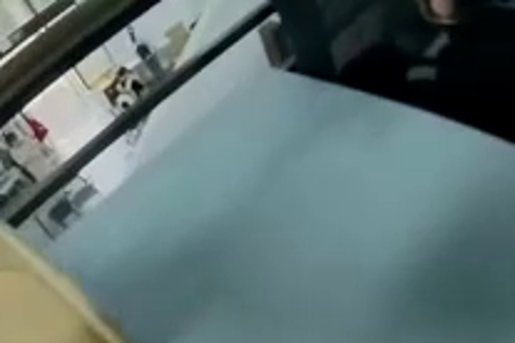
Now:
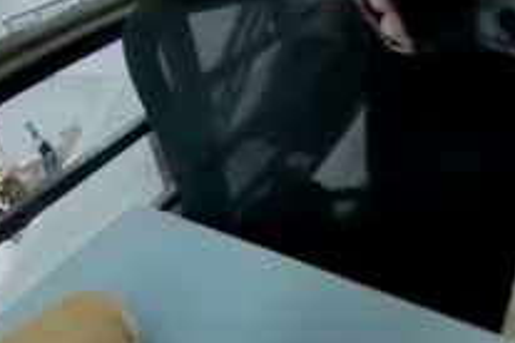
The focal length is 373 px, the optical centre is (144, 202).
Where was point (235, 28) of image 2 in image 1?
out of view
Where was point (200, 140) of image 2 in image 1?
[312, 24]
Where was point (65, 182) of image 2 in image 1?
[210, 51]
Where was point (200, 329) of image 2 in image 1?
[312, 133]
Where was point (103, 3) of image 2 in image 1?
out of view
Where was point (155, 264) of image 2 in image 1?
[281, 101]
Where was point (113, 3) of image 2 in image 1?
out of view
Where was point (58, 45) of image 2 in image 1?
out of view
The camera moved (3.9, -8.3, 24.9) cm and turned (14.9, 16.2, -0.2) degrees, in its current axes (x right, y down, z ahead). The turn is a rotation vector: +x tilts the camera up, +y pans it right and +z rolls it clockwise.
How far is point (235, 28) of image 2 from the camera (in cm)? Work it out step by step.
Same point in image 1: out of view, so can't triangulate
Depth by eye ≈ 38.4 cm
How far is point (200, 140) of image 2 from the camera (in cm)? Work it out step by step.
Same point in image 1: (312, 24)
Lens distortion: too large to triangulate
Depth by eye ≈ 47.2 cm
